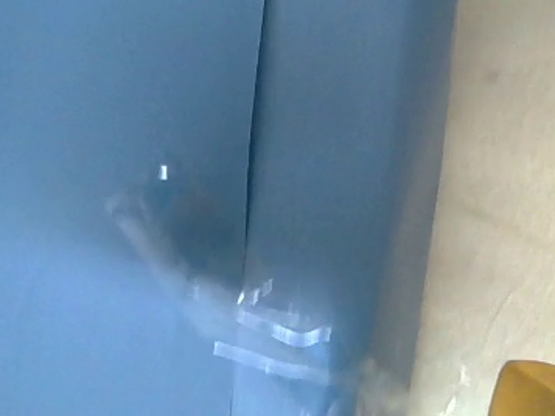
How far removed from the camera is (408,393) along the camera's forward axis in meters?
0.18

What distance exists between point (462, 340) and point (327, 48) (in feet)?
0.33

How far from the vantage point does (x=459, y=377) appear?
0.18 metres

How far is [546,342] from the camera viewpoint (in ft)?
0.55

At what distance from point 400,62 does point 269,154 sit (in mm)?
29

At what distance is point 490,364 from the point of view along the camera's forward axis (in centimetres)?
17.4

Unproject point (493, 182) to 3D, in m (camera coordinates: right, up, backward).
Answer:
(0.056, 0.007, -0.166)

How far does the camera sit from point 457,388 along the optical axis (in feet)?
0.58

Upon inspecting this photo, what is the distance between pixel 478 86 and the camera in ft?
0.54

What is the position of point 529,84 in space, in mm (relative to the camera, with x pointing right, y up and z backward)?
(63, 31, -159)

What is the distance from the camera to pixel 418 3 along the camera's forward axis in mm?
112

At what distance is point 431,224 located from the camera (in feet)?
0.56

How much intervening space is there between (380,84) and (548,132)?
0.220 ft

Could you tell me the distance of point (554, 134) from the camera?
0.16 m

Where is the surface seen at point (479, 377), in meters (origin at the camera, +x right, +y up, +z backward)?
(0.054, -0.046, -0.175)
